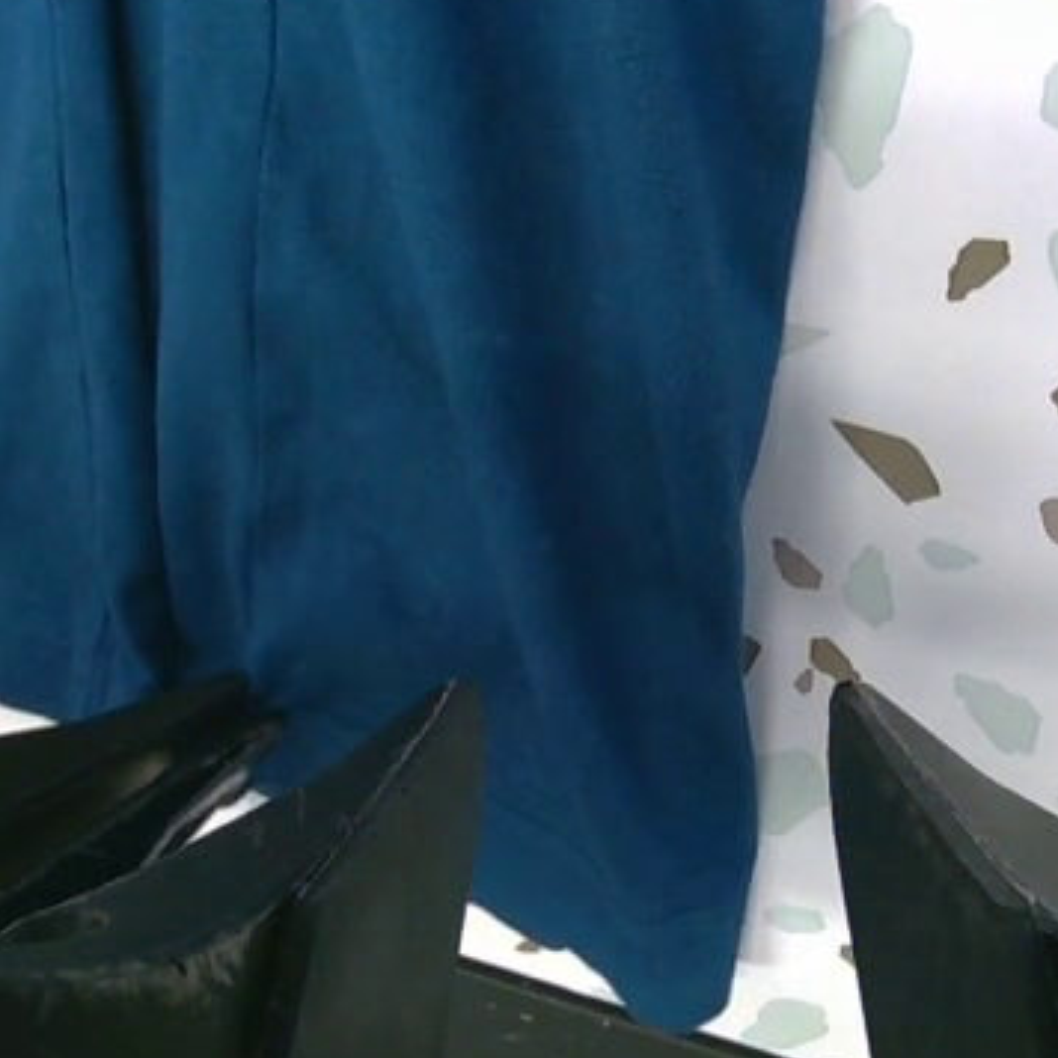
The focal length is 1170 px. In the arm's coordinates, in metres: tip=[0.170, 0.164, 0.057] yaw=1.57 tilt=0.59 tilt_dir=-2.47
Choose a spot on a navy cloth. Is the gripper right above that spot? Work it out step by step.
Navy cloth: pixel (277, 224)
Going straight down, the gripper lands at: (769, 565)
Gap right in the picture: about -0.083 m
Gap up in the picture: about 0.050 m
Picture right, in the arm's axes = (cos(yaw), sin(yaw)) = (cos(1.57), sin(1.57)) = (0.001, 1.000)
Picture up, in the arm's axes = (-sin(yaw), cos(yaw)) = (-1.000, 0.001)
Move = gap right * picture right + gap up * picture up = -0.083 * (0.001, 1.000) + 0.050 * (-1.000, 0.001) = (-0.050, -0.083) m
Goal = tip + move = (0.170, 0.164) + (-0.050, -0.083) = (0.120, 0.081) m
Length of the move = sqrt((-0.050)^2 + (-0.083)^2) = 0.097 m
Lined up (within 0.02 m)? 0.097 >= 0.02, so no
